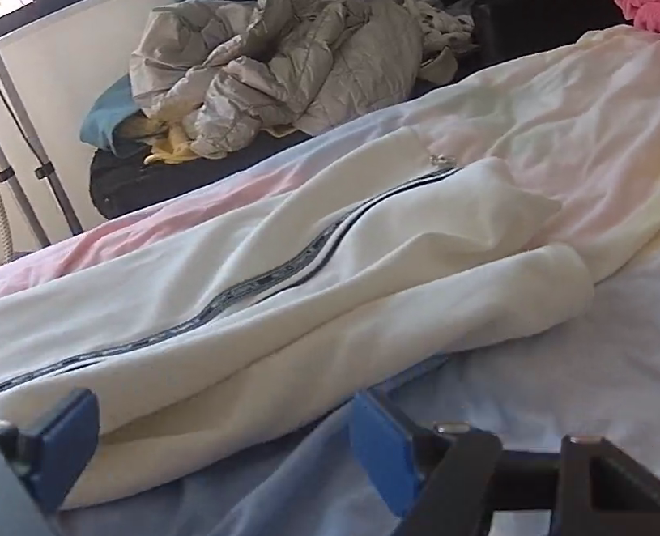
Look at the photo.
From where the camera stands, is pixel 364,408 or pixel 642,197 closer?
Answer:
Pixel 364,408.
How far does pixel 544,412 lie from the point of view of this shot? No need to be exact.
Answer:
About 11 in.
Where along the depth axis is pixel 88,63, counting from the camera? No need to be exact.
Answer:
About 61 in.
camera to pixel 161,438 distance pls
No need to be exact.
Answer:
About 12 in.
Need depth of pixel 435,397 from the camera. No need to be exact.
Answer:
About 13 in.
